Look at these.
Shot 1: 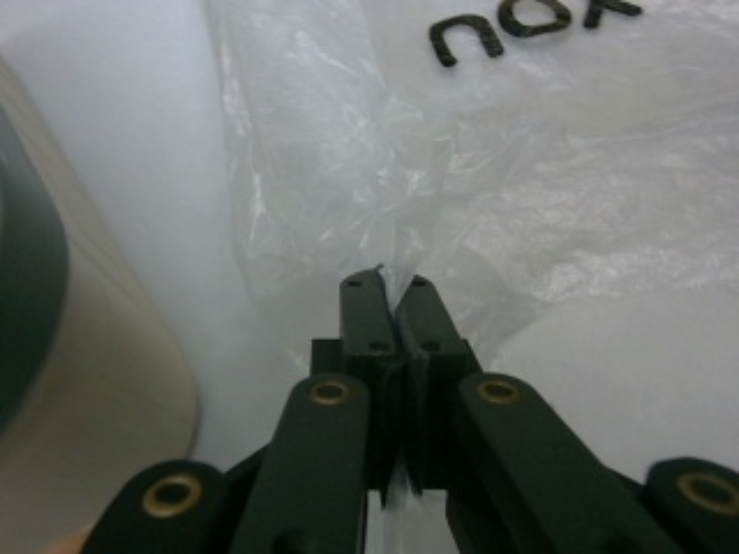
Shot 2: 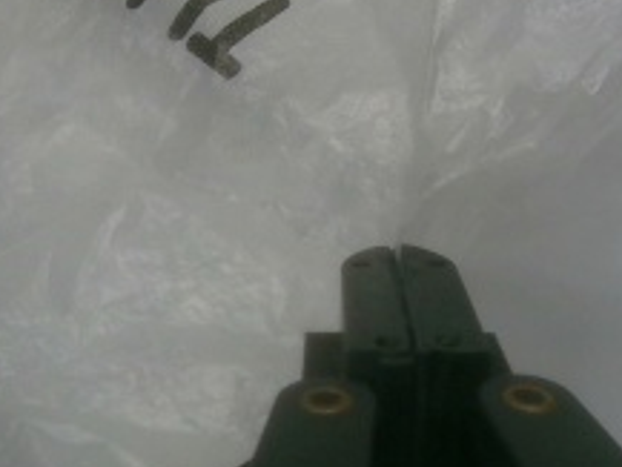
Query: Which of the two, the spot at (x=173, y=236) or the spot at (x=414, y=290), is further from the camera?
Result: the spot at (x=173, y=236)
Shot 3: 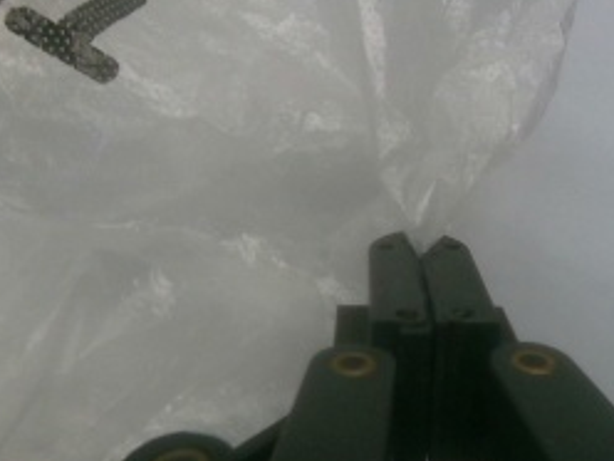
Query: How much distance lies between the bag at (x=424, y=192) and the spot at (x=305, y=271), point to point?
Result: 3.8 centimetres
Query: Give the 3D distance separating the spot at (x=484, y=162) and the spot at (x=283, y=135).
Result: 5.8 centimetres
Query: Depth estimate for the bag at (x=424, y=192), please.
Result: 14.0 centimetres
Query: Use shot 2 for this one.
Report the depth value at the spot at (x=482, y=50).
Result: 15.3 centimetres
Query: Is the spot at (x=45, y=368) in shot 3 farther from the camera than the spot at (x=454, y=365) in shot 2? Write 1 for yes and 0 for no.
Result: 1
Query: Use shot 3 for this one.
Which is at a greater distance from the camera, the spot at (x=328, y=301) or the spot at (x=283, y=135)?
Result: the spot at (x=283, y=135)
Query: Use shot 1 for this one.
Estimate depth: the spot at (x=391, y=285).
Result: 11.9 centimetres
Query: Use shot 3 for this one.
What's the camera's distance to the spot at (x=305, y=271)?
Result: 13.8 centimetres
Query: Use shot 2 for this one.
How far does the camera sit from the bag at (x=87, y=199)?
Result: 17.4 centimetres
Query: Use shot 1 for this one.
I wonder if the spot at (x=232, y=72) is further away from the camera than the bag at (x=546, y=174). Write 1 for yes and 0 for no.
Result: 1
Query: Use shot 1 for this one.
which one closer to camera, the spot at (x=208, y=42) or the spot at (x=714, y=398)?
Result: the spot at (x=714, y=398)
